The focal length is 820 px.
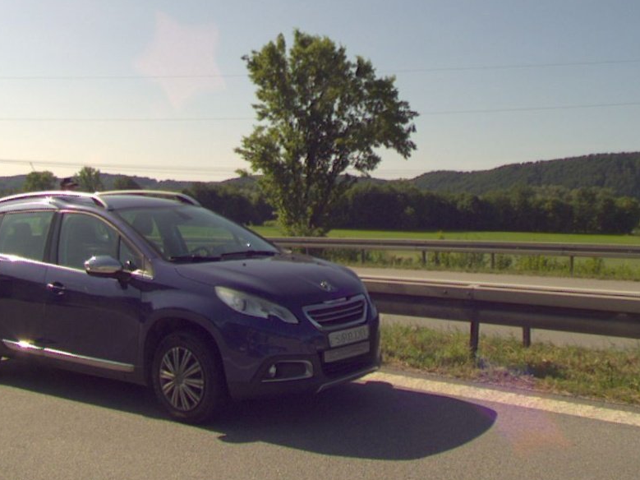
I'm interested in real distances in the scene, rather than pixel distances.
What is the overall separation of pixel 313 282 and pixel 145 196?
1.98 metres

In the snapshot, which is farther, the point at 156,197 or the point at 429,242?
the point at 429,242

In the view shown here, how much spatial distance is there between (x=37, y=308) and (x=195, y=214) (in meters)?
1.60

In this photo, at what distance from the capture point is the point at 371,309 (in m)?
6.09

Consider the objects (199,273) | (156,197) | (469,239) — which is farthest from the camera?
(469,239)

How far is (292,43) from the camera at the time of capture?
31.2 m

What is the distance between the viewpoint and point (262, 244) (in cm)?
665

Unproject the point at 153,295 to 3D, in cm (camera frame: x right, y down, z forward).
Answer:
(-114, 36, 551)

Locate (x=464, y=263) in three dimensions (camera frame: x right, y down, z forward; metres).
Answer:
(4.32, 0.67, 25.44)

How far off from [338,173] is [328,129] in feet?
5.48

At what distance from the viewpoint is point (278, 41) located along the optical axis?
30.4 m

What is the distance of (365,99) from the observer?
108ft

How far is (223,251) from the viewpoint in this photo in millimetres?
6024

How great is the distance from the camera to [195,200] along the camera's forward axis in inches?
279

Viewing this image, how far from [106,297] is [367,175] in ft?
79.0

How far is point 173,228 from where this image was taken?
650cm

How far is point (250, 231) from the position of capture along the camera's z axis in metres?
6.90

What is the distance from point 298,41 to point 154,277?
26797 mm

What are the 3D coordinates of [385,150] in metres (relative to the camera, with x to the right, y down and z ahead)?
(2.61, -3.53, 33.33)

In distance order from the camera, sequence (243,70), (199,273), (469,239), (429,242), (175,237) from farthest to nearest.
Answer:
(243,70), (469,239), (429,242), (175,237), (199,273)

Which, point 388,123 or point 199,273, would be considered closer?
point 199,273

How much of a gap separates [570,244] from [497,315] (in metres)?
14.0

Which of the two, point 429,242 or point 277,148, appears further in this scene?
point 277,148
